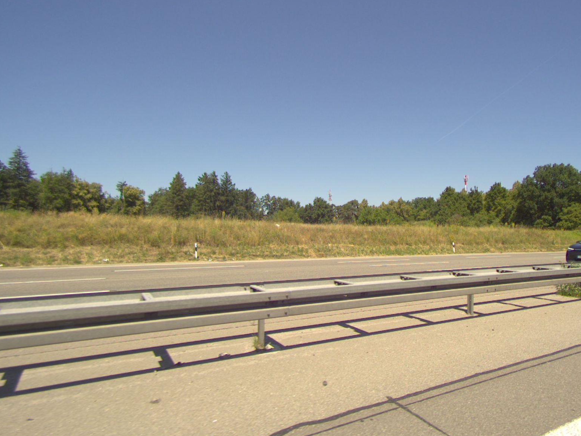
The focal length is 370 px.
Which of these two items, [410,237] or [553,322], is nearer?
[553,322]

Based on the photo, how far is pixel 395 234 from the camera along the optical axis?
34375 millimetres

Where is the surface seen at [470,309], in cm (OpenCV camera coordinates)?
(322, 158, 636)

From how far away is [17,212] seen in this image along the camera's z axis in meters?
23.4

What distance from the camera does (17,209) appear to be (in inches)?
928

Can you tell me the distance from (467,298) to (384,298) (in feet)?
7.55

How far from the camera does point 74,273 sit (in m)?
14.2

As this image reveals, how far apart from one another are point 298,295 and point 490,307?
14.0 ft

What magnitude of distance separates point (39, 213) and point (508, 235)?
4638cm

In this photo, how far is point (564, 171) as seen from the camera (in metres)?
74.5

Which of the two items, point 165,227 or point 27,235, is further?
point 165,227

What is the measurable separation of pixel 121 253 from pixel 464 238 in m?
33.2

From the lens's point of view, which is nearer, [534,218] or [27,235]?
[27,235]

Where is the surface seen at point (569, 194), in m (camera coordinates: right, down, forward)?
(56.57, -4.69, 70.81)

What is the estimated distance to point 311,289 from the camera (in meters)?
4.47

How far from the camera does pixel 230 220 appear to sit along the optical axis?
94.1 feet

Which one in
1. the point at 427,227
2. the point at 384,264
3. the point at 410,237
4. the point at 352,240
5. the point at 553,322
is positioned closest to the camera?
the point at 553,322

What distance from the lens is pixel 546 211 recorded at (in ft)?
249

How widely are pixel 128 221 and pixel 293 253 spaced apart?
11.3m

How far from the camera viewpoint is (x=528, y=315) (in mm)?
6052

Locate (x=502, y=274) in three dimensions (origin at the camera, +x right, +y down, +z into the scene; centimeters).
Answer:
(373, 94, 620)

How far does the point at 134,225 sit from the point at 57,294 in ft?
56.1

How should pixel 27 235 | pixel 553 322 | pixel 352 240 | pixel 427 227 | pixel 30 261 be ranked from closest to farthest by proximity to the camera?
pixel 553 322, pixel 30 261, pixel 27 235, pixel 352 240, pixel 427 227
